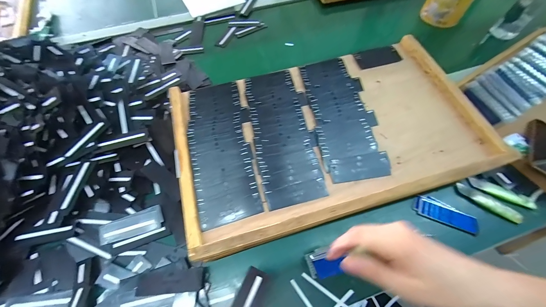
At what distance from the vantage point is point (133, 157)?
16.83 inches

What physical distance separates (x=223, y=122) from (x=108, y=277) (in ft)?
0.960

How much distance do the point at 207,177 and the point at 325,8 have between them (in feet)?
2.257

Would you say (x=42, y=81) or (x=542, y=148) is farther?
(x=542, y=148)

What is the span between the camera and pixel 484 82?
1.604ft

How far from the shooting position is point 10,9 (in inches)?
26.73

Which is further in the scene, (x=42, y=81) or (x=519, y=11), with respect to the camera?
(x=519, y=11)

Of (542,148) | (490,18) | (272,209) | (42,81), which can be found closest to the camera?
(272,209)

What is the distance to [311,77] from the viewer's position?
450 millimetres

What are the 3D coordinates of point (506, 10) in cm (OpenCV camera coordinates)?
(60.7, -37.3, 60.3)

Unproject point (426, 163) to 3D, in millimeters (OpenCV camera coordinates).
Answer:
(251, 16, 380)

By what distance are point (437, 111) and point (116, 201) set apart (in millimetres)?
580

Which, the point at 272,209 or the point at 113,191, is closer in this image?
the point at 272,209

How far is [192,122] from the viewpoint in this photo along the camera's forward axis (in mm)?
402

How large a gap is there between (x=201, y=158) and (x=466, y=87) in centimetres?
56.5

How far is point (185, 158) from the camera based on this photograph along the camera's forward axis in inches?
14.17

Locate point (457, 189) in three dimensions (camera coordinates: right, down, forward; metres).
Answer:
(0.330, 0.065, 0.416)

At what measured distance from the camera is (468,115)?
0.395 metres

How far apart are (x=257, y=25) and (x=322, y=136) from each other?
1.454ft

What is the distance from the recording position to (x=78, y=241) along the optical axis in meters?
0.374

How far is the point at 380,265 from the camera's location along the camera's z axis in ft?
0.734

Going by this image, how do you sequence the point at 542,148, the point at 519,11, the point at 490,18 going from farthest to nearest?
the point at 490,18 → the point at 519,11 → the point at 542,148

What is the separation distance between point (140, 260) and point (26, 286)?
16.0cm
